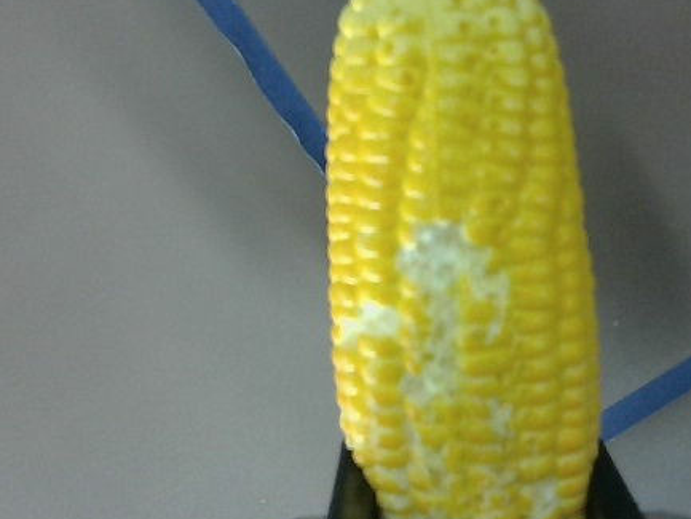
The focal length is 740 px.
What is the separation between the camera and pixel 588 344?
0.385 feet

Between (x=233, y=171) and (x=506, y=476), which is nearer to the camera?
(x=506, y=476)

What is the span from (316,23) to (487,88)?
141 mm

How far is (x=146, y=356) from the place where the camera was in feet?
0.888

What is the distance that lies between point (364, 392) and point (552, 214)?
0.041 metres

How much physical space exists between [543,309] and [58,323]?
208 mm

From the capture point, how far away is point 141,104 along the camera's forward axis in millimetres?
251

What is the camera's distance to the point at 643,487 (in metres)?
0.254

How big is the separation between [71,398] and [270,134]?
0.120m

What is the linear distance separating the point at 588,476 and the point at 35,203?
207mm

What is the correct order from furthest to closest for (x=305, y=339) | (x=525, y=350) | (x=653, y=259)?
(x=305, y=339) > (x=653, y=259) > (x=525, y=350)

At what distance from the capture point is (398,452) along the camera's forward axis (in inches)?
4.67

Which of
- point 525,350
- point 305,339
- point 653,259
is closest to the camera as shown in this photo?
point 525,350

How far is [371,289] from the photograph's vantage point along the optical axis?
11.5 centimetres

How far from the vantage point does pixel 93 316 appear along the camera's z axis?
0.886 feet

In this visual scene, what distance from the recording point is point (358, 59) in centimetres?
11.4

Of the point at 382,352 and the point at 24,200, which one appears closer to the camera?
the point at 382,352

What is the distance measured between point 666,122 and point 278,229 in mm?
132

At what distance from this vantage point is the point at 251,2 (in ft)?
0.781

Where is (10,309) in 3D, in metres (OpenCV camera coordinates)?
(-0.117, 0.017, 0.274)

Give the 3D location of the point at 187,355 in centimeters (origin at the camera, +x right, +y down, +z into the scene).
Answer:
(-5.5, 3.3, 26.8)

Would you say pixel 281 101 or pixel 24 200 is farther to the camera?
pixel 24 200

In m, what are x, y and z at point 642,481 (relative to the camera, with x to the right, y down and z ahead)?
(0.103, 0.077, 0.254)
